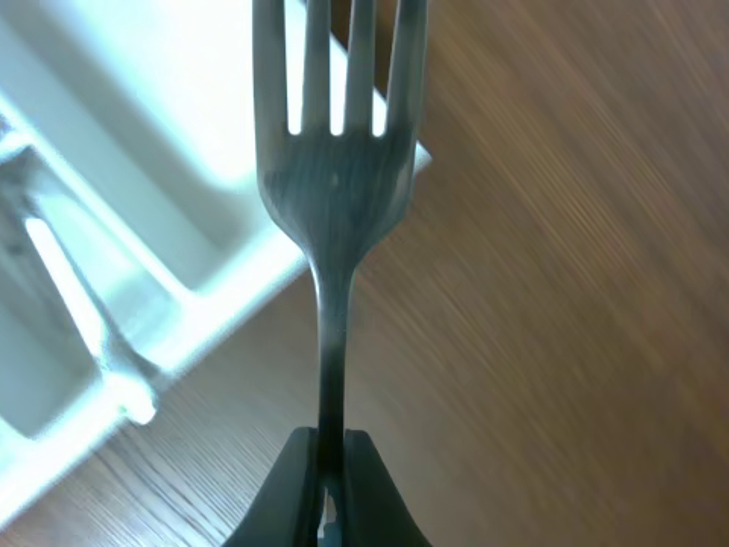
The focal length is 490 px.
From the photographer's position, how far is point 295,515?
0.06m

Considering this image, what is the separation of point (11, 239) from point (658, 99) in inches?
13.94

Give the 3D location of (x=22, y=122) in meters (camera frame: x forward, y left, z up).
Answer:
(0.192, 0.142, 0.063)

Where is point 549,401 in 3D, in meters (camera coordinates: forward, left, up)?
(0.294, -0.106, -0.074)

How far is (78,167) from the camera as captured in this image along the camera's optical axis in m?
0.20

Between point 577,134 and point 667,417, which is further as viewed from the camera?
point 667,417

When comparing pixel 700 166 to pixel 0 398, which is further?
pixel 700 166

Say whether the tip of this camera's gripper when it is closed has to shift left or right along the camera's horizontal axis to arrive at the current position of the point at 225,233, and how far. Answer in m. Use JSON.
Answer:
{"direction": "left", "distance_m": 0.064}

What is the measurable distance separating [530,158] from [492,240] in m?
0.05

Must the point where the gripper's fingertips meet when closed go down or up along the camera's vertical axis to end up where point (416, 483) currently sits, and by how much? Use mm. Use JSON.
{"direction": "down", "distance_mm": 89}

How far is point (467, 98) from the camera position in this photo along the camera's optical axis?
26.3cm

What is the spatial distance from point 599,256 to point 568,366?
66 mm

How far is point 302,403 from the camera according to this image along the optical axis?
274 millimetres

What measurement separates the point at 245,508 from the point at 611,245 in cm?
25.8

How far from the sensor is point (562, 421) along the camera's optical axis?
11.70 inches

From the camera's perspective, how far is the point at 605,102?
0.911 feet

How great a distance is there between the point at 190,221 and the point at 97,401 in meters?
0.10

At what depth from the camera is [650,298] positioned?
299 mm

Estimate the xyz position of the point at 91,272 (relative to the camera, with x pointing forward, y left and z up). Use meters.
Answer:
(0.245, 0.142, 0.000)

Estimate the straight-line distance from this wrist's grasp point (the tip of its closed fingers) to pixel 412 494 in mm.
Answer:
222

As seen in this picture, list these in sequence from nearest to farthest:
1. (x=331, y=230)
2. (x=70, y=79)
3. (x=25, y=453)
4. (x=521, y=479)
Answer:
(x=331, y=230) < (x=25, y=453) < (x=70, y=79) < (x=521, y=479)

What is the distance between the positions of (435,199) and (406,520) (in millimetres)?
220

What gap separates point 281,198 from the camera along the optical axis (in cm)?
7.9

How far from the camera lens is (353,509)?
0.209 feet

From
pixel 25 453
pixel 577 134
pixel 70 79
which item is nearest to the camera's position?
pixel 25 453

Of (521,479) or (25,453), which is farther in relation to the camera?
(521,479)

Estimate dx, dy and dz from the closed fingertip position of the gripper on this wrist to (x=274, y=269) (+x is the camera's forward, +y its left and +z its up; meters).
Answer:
(0.118, 0.032, 0.036)
